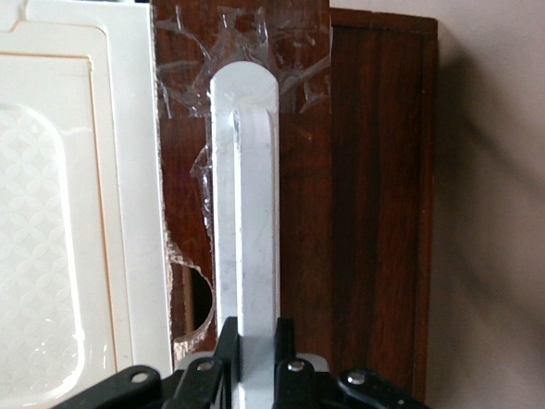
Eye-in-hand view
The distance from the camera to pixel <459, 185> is 26.7 centimetres.
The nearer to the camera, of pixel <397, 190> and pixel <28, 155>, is pixel <28, 155>.
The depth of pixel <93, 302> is 25.7 centimetres.
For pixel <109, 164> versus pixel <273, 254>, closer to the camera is pixel <273, 254>.
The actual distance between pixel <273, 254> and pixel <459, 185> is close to 19.4 centimetres.
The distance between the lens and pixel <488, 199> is 24.0 centimetres.
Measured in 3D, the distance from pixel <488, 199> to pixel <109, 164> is 25.9 centimetres.
